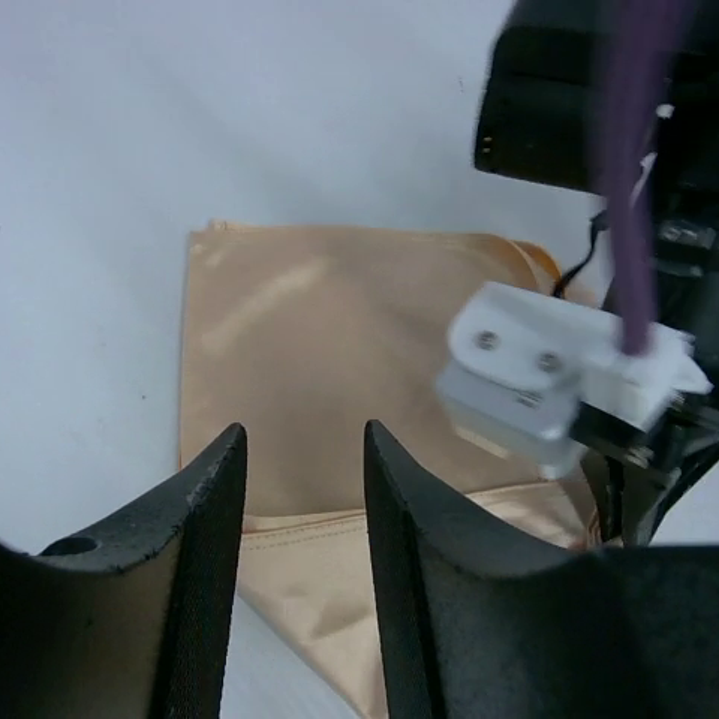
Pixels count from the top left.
<question>Measure the gap from the fingertips to the cloth at 316,325.</question>
<answer>6.8 inches</answer>
